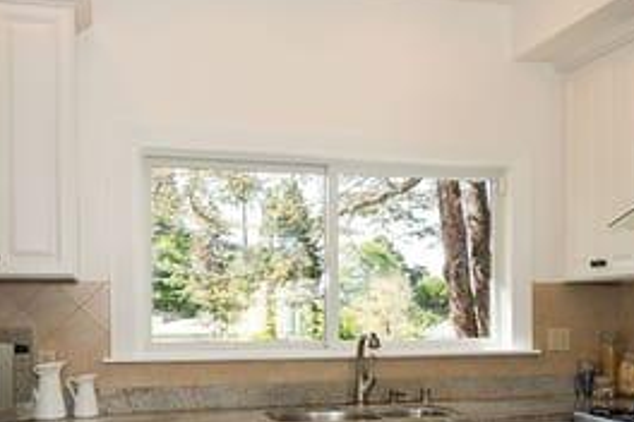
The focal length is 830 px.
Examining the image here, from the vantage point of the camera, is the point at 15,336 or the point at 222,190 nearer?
the point at 15,336

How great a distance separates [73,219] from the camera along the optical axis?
123 inches

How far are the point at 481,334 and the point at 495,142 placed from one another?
3.00ft

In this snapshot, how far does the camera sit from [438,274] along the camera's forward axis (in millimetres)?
3916

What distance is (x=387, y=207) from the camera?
3878mm

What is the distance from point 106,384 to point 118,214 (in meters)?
0.69

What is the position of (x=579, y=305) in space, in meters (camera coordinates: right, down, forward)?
(1.27, 0.46, 3.94)

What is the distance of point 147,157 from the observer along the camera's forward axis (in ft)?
11.7

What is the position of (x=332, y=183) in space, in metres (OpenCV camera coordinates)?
(0.07, -0.12, 3.77)

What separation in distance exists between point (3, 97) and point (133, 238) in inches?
28.6

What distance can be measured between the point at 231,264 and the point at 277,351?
43 cm

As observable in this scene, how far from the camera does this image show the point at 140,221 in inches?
136

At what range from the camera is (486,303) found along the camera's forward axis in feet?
13.0

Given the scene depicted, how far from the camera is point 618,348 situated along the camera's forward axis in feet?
12.7

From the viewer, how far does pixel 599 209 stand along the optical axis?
3638 millimetres

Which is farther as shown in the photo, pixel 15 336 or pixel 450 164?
pixel 450 164

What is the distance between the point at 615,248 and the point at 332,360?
4.30ft

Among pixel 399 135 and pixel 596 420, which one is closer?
pixel 596 420

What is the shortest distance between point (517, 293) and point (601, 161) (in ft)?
2.36

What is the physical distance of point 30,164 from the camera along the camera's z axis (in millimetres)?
3094

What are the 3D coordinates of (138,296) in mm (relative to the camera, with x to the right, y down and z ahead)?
(-732, 356, 3422)
